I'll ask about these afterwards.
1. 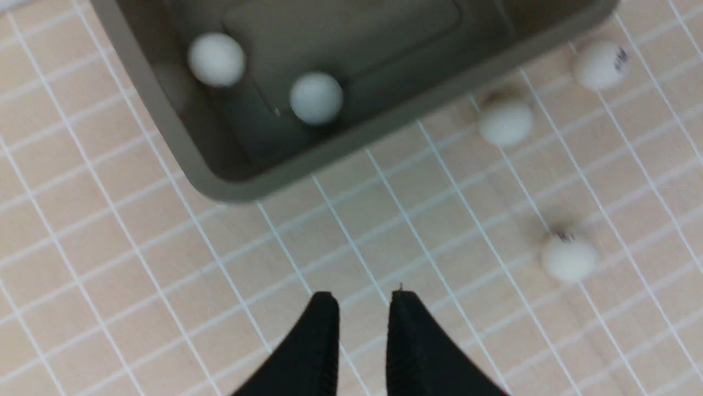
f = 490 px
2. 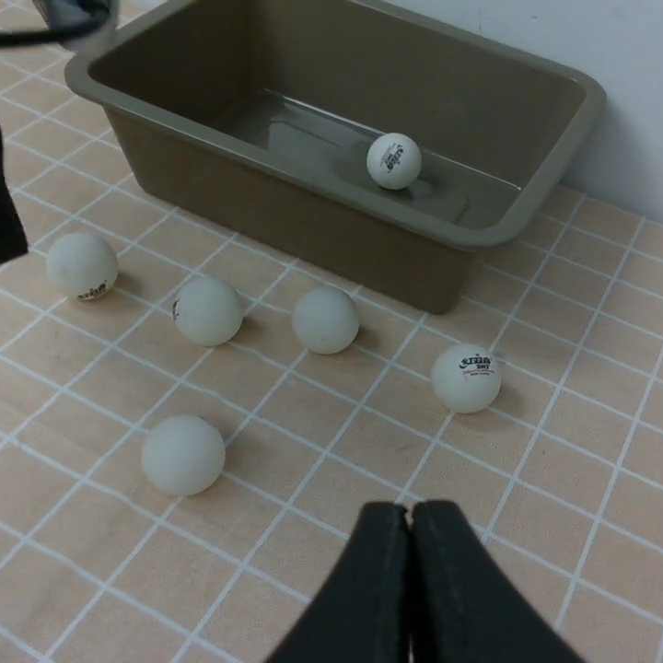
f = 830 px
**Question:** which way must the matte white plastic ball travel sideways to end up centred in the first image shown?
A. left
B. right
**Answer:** A

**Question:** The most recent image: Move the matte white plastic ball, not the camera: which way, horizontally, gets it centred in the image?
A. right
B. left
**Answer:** A

